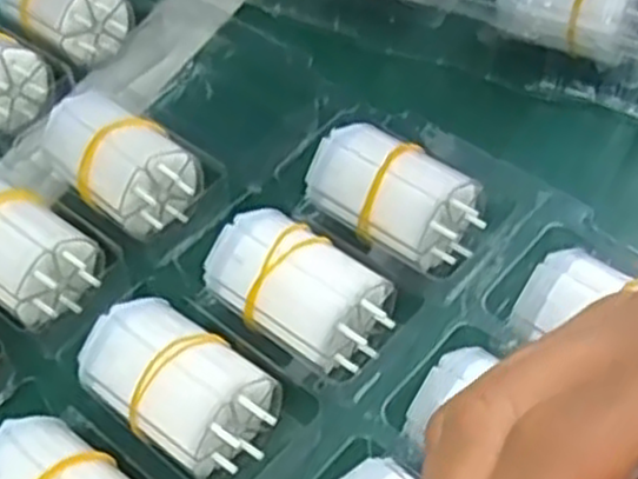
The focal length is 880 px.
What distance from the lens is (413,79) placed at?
1.348ft

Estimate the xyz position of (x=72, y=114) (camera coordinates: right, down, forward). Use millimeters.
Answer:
(-97, -49, 358)

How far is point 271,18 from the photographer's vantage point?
42.9cm

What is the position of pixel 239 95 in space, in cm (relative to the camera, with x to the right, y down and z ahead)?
(-3.5, -6.4, 40.0)

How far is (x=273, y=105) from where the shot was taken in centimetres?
39.2

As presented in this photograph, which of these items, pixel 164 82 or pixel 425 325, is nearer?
pixel 425 325

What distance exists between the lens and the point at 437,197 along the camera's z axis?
12.07 inches

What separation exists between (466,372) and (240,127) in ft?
0.581

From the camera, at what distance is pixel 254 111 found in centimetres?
39.5

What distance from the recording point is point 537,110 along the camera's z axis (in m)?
0.386

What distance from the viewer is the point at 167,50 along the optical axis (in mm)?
426

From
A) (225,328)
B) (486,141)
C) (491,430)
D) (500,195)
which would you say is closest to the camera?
(491,430)

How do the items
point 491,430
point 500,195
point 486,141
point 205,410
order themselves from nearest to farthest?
point 491,430, point 205,410, point 500,195, point 486,141

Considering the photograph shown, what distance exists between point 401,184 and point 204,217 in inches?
3.30

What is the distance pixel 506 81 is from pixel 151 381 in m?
0.206

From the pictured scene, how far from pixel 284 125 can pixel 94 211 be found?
92 millimetres

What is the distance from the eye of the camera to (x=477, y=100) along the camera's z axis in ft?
1.306

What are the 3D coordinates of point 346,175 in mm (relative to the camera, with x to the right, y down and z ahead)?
(10, -23, 324)

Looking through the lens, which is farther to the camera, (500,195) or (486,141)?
(486,141)

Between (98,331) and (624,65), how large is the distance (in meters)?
0.245

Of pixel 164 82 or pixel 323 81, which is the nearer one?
pixel 323 81

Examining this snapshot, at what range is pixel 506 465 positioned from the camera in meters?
0.134

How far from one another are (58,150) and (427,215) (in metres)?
0.152
